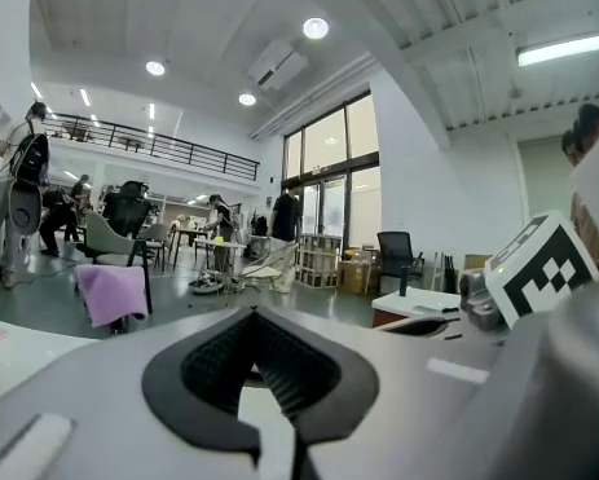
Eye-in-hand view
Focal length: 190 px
By how much does the camera's distance to the point at 283,144 exceed its distance to the point at 373,194?

2.09 m

Out of the point at 274,180 and the point at 105,250, which one is the farther away?

the point at 274,180

So which is further, the point at 180,271 or the point at 313,52?

the point at 313,52

distance from camera to the point at 114,51?

2.30 m

The point at 313,52 is how far from the point at 180,271?

5.97 m

I need the actual distance from the point at 283,144 to the point at 114,51, not the on-screen one.

6.33 m

